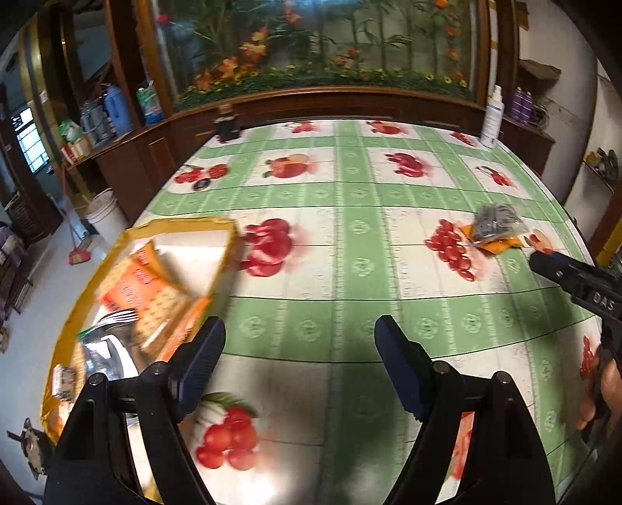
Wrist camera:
In camera coordinates, pixel (x=136, y=173) has a depth of 117 centimeters.
Of pixel (x=388, y=443) and pixel (x=320, y=354), the lower depth value goes to pixel (x=388, y=443).
Along the camera's viewing axis, pixel (x=298, y=222) is 28 centimeters out.
Pixel (x=452, y=183) sits 32 centimeters from the camera.
